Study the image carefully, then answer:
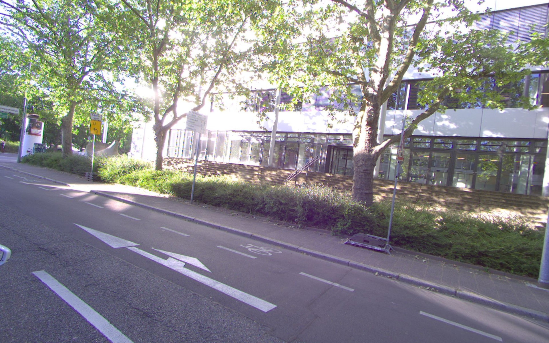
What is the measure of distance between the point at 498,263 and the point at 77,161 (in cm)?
2012

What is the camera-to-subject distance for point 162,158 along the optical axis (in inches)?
553

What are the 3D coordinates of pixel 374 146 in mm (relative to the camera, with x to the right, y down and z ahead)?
(3026, -970, 8653)

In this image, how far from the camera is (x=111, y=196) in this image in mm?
11217

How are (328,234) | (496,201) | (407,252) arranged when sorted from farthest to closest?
(496,201) > (328,234) > (407,252)

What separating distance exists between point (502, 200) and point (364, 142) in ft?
28.8

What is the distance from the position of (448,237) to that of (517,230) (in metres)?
1.67

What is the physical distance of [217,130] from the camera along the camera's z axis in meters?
28.9

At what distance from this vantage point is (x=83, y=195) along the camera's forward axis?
10.9 m

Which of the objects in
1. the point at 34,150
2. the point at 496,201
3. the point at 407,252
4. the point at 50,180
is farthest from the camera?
the point at 34,150

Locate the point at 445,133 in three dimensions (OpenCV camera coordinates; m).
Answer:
(10.90, -2.87, 18.17)

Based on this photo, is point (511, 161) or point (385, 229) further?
point (511, 161)

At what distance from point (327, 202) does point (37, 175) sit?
52.2 feet

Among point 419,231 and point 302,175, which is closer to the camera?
point 419,231

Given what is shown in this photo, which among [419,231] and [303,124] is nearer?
[419,231]

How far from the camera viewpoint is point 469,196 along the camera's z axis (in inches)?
527

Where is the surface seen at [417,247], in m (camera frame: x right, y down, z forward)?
(3.64, 1.68, 7.26)

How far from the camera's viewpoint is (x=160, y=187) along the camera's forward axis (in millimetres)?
12770

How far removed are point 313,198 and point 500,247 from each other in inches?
188

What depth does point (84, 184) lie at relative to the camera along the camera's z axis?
45.5ft

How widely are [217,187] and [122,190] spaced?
15.0 feet

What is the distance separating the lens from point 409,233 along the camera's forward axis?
727 centimetres

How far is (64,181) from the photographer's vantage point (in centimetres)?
1402
